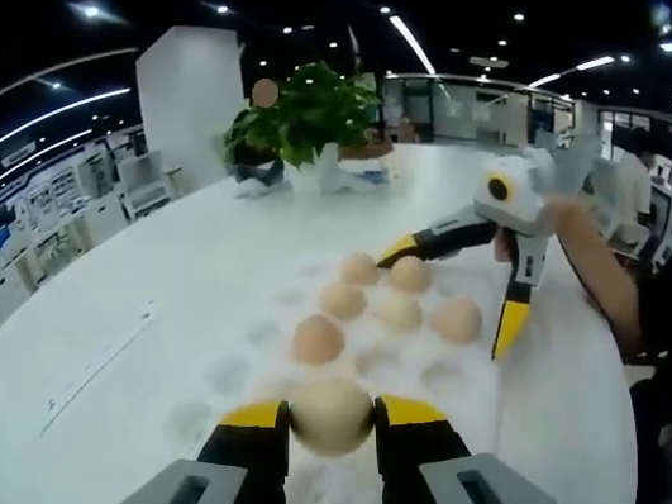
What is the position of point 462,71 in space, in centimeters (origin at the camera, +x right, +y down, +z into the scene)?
(264.9, -381.5, 420.3)

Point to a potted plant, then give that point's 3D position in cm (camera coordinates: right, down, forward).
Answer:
(309, 112), at (-5.5, -30.8, 53.1)

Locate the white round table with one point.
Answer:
[87, 346]

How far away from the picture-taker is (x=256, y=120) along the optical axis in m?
0.61

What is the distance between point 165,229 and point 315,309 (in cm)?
57.9

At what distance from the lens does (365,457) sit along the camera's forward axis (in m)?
0.12

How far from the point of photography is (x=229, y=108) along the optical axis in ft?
9.79

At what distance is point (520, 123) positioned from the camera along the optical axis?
4.15 metres

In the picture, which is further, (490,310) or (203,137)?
(203,137)

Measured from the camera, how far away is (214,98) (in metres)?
2.75

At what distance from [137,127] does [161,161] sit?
2434 millimetres

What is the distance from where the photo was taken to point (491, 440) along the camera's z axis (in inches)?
4.57

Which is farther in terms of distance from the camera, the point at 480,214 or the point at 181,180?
the point at 181,180

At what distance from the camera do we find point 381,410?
0.09 metres

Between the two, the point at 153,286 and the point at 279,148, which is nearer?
the point at 153,286

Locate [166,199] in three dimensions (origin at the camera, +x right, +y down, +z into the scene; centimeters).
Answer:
(-169.9, -56.6, 228.6)

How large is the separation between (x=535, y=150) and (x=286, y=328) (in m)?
0.30

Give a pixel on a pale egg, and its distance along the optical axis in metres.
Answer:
(332, 417), 0.088 metres

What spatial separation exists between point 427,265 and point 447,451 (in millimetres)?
225

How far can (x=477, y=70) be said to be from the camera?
13.292 ft

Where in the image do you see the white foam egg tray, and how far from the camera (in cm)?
(227, 374), 18.3 cm
